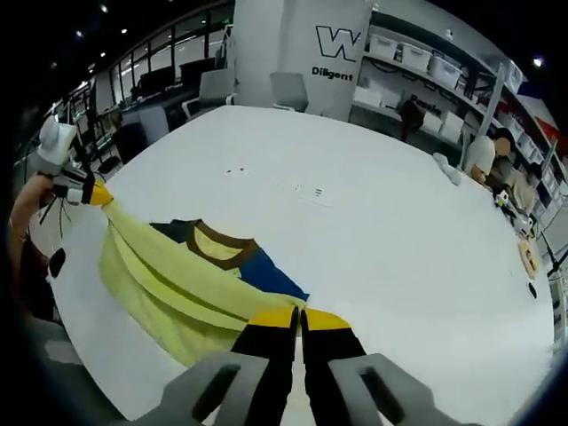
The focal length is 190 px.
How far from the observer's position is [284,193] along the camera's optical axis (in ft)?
0.797

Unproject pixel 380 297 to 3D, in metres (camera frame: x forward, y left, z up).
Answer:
(0.163, -0.086, -0.076)

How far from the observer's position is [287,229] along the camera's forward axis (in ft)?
0.685

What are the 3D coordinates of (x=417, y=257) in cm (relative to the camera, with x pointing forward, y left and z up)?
(19.4, -15.3, -4.4)

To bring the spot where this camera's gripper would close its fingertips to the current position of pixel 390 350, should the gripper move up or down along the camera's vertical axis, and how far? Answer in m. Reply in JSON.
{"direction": "down", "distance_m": 0.068}

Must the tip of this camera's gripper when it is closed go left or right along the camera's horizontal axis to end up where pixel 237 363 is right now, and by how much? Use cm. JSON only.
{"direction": "left", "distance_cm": 3.2}

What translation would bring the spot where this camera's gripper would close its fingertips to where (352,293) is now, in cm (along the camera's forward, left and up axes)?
(3.9, -4.5, -1.4)

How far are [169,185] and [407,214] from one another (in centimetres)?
36.0

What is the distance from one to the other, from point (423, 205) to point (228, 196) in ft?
0.983

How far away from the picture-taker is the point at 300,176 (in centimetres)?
27.0

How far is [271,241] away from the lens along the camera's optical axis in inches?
7.75

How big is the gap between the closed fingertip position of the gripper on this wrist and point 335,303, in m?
0.047

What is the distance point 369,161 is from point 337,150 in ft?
0.212

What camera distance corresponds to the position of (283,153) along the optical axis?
0.309 metres

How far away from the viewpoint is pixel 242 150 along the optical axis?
307mm

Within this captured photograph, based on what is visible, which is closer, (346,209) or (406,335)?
(406,335)

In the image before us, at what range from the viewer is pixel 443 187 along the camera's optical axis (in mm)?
310

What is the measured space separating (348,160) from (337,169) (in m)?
0.042

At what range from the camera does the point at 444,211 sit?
0.254 m

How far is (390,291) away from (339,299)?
5.8cm

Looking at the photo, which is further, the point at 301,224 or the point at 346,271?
the point at 301,224

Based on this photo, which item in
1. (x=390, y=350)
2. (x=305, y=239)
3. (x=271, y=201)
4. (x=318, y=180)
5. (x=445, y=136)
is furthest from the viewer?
(x=445, y=136)

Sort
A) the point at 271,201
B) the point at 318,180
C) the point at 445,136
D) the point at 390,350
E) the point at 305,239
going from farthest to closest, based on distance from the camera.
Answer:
the point at 445,136
the point at 318,180
the point at 271,201
the point at 305,239
the point at 390,350

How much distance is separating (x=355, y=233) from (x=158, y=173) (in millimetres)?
327

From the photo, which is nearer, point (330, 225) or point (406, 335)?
point (406, 335)

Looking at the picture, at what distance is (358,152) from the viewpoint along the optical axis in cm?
33.9

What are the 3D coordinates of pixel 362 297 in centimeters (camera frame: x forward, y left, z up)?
(16.4, -6.6, -7.3)
